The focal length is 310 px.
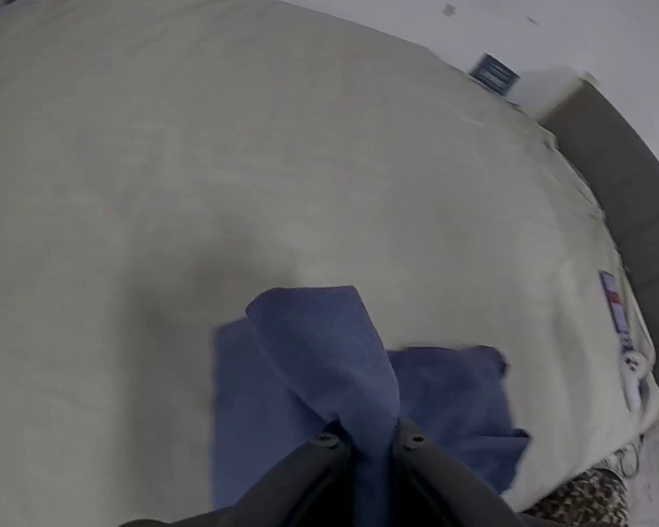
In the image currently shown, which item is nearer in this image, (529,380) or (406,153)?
(529,380)

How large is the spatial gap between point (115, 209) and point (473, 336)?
39.4 cm

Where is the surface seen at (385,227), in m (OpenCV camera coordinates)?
(0.063, -0.041, 0.348)

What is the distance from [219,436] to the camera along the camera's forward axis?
188mm

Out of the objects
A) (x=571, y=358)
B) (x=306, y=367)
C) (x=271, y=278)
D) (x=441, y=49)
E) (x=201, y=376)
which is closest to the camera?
(x=306, y=367)

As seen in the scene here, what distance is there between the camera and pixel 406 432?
0.089 metres

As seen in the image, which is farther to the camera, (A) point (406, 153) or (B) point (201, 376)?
(A) point (406, 153)

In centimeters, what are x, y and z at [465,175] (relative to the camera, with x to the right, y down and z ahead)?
(22.6, -15.5, 48.0)

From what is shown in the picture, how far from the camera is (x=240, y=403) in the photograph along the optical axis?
0.198m

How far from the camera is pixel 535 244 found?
474 millimetres

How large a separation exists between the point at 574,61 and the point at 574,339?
114.0 cm

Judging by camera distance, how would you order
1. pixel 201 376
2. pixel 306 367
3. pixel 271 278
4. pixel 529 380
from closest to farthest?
pixel 306 367 → pixel 201 376 → pixel 271 278 → pixel 529 380

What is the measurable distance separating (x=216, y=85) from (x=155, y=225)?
232 mm

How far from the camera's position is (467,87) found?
0.779 metres

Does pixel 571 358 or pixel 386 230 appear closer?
pixel 386 230

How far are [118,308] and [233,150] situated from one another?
0.655 ft

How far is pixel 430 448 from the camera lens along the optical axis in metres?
0.078

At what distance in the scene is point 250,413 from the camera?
0.630ft

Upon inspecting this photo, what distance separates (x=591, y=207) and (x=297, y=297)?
38.22 inches

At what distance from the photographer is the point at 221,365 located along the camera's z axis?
21.5cm

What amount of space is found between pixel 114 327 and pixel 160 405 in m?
0.068

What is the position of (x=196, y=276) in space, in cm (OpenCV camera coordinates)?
(-11.0, 0.9, 24.3)

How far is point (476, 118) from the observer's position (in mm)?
650
